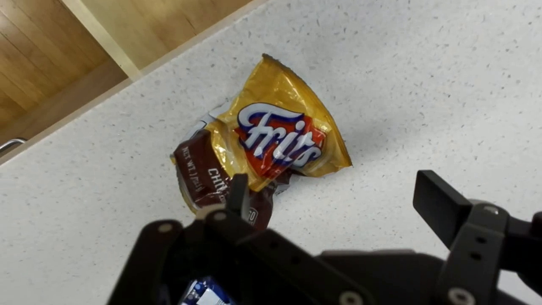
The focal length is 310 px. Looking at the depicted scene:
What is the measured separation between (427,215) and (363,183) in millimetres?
138

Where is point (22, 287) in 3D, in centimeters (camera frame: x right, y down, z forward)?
(-28.0, 15.1, 34.8)

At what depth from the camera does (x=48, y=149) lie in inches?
9.77

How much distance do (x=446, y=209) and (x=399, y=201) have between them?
0.584 ft

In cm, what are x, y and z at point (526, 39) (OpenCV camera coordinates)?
(17.6, -7.8, 21.5)

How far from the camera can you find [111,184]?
27.3 cm

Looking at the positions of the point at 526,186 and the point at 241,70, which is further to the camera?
the point at 526,186

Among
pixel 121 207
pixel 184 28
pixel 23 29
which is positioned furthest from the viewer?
pixel 23 29

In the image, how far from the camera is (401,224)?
12.65 inches

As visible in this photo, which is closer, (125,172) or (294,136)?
(294,136)

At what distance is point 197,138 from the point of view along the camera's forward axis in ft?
0.668

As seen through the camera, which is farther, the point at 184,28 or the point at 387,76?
the point at 184,28

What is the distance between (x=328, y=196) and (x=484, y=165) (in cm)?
14.1

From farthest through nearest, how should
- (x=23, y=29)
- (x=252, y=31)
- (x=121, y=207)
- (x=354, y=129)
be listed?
(x=23, y=29)
(x=121, y=207)
(x=354, y=129)
(x=252, y=31)

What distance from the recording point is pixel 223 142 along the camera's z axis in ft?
0.679

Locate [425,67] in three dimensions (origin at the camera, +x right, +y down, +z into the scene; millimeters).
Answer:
(110, -61, 224)

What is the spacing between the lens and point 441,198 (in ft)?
0.447

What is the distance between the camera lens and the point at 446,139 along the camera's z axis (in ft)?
0.854

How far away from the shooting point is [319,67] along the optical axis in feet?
0.724

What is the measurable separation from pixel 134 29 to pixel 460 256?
1.000ft

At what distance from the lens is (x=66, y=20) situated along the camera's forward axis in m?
1.003

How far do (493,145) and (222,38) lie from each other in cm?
24.0

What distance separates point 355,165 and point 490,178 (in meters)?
0.129
